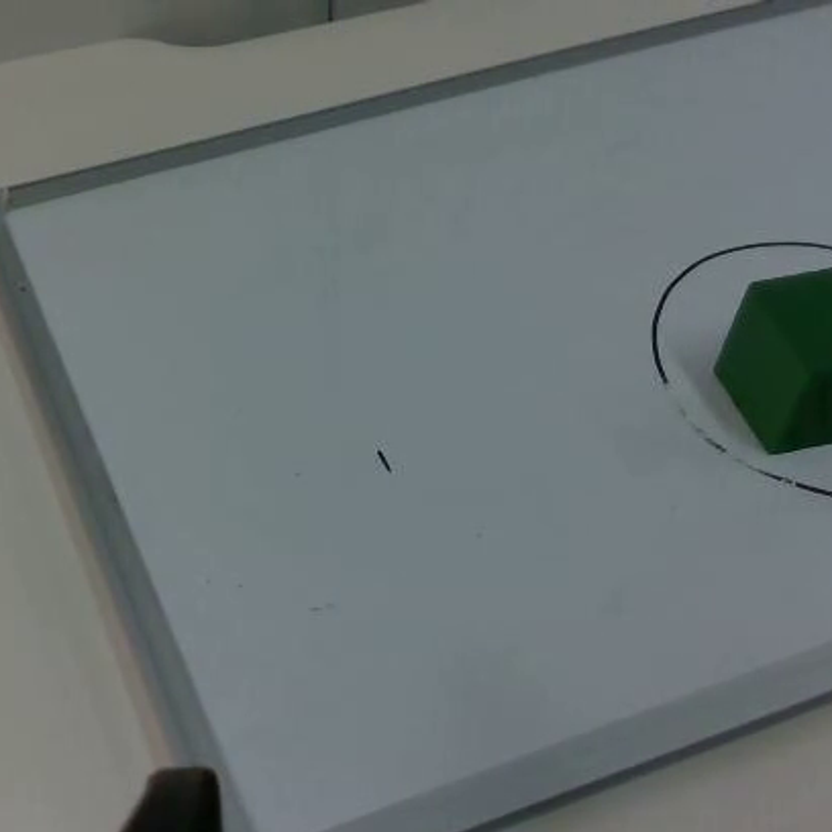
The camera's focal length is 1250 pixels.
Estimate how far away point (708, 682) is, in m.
0.443
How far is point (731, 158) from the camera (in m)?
0.639
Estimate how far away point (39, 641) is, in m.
0.463
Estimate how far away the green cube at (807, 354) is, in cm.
50.3
